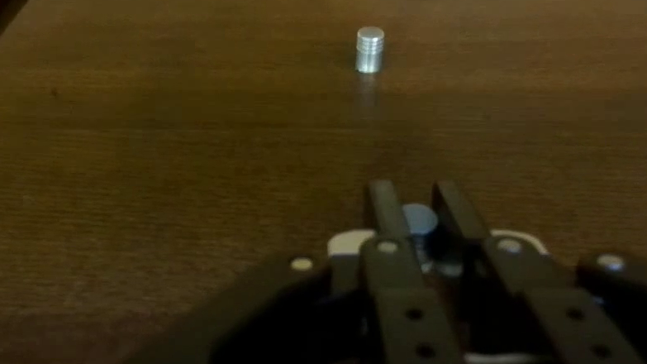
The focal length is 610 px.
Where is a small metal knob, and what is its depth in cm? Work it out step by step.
Position in the image: (368, 35)
Opposite edges: (370, 26), (370, 73)
Apparent span = 73 - 26 = 47 px
Actual span ~ 2.0 cm
Distance = focal length * actual span / apparent span = 610 * 2.0 / 47 = 26.0 cm
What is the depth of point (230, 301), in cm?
10.9
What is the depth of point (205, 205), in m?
0.200
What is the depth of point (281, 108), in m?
0.249
